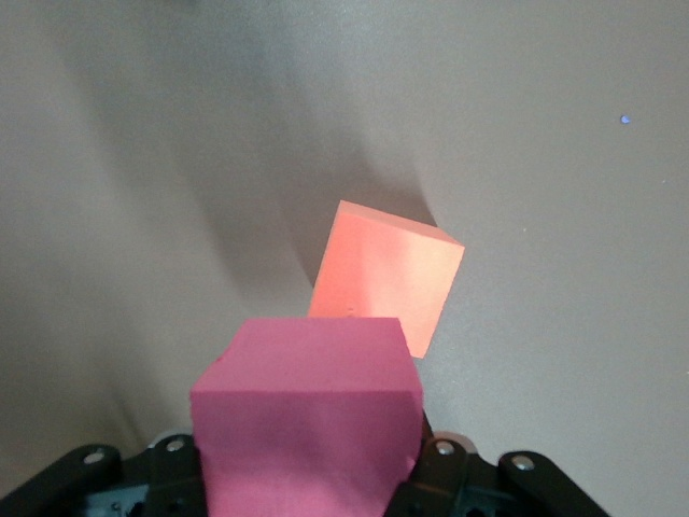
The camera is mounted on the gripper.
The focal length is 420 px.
Need depth of the point at [416, 58] from the camera. (in cm) Use a full sentence.

From the viewpoint of this photo, the point at [416, 58] is 22.9 cm away.

At what distance from the camera does the point at [517, 376] appear (cm)? Use a full sentence.

Looking through the camera, the point at [517, 376] is about 27.7 cm away.

How far is the point at [566, 93] to the point at [43, 320] (cm)? Use a full sentence.

The estimated distance from the point at [43, 320] to the point at [566, 93] is 34.4 cm.

please estimate depth for the point at [196, 88]
(in cm) Use a full sentence.

Seen from the camera, the point at [196, 88] lies at a depth of 23.1 cm.

